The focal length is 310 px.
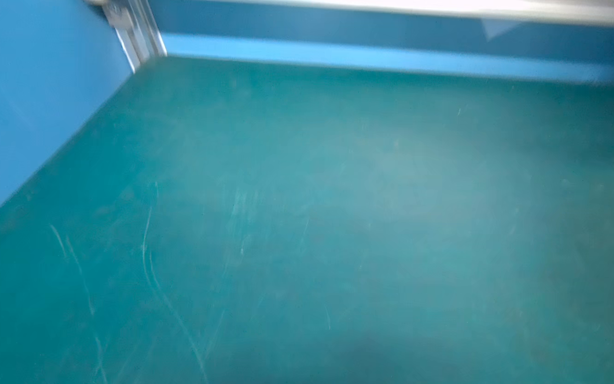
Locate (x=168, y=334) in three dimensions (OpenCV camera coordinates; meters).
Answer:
(-0.073, 0.072, 0.168)

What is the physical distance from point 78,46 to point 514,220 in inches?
16.75

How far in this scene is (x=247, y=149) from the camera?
278 mm

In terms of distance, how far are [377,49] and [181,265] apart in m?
0.299

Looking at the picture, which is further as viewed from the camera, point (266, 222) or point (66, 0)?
point (66, 0)

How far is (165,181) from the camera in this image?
257mm

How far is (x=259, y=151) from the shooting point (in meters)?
0.276

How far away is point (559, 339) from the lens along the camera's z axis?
14.1cm

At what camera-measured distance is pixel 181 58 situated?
1.368ft

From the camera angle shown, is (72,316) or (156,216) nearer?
(72,316)

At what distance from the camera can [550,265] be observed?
0.563 ft

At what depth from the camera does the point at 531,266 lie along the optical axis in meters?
0.172

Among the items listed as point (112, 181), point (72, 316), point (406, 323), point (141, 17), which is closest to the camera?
point (406, 323)

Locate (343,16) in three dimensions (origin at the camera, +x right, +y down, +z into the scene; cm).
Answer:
(4.2, -17.2, 35.7)

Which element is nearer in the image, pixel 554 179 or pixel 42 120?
pixel 554 179

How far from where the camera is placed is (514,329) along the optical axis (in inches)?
5.79

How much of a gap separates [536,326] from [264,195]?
0.629ft

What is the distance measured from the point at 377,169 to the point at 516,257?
117 millimetres

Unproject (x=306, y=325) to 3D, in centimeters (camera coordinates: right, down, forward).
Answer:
(0.0, 6.9, 16.2)

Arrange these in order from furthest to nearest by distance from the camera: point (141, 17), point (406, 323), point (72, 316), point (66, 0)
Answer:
point (141, 17) > point (66, 0) > point (72, 316) > point (406, 323)

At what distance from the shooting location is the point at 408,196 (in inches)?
8.84

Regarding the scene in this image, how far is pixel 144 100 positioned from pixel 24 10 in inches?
3.92

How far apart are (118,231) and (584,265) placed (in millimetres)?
305
